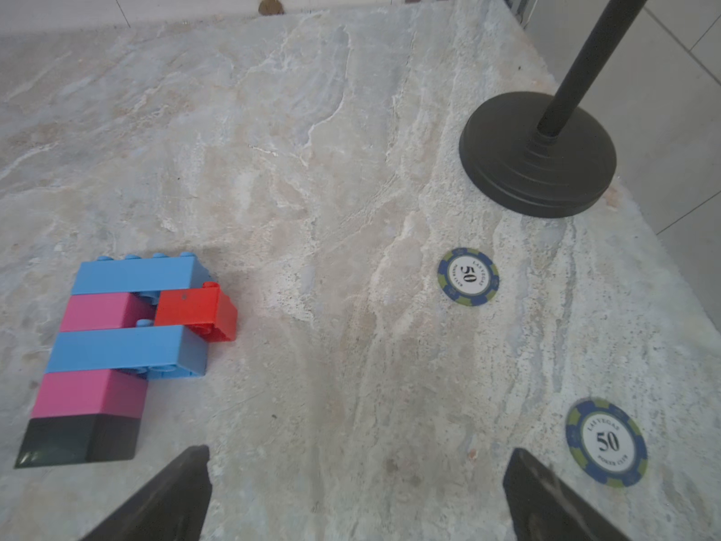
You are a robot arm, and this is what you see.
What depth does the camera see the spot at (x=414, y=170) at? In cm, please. 25.0 cm.
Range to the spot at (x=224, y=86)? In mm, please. 292 mm.
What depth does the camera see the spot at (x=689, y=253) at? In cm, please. 25.9 cm.
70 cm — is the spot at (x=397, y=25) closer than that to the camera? Yes.
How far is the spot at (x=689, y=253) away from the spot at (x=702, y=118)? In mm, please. 97 mm.
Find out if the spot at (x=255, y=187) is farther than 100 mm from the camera Yes.
